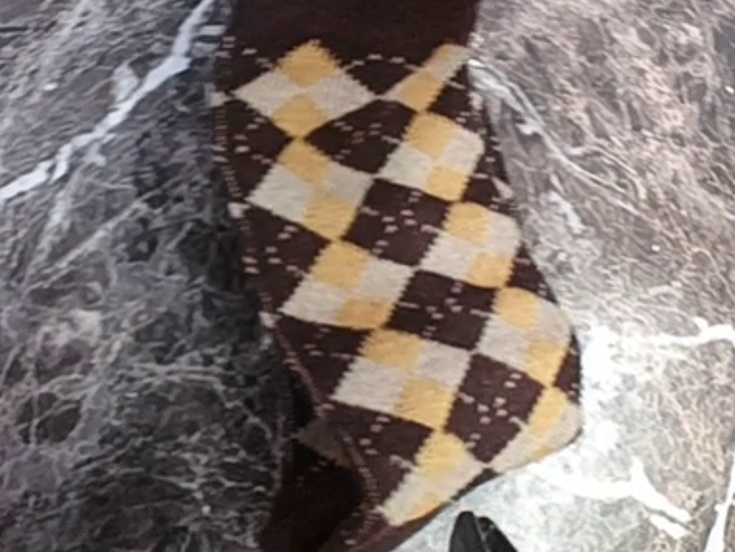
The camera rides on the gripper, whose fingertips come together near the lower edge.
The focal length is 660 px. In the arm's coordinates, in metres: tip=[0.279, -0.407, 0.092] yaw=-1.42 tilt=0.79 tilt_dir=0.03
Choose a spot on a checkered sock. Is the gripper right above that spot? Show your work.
Checkered sock: at (412, 316)
Spot straight below the gripper: (294, 504)
Offset right in the picture ≈ 0.028 m
Offset up in the picture ≈ 0.047 m
Picture right, in the arm's axes = (cos(yaw), sin(yaw)) = (cos(-1.42), sin(-1.42)) = (0.150, -0.989)
Picture up, in the arm's axes = (-sin(yaw), cos(yaw)) = (0.989, 0.150)
Move = offset right * picture right + offset up * picture up = 0.028 * (0.150, -0.989) + 0.047 * (0.989, 0.150) = (0.051, -0.021) m
Target = tip + move = (0.279, -0.407) + (0.051, -0.021) = (0.330, -0.428) m
Length of the move = sqrt(0.051^2 + (-0.021)^2) = 0.055 m
Lined up (within 0.02 m)? 0.055 >= 0.02, so no
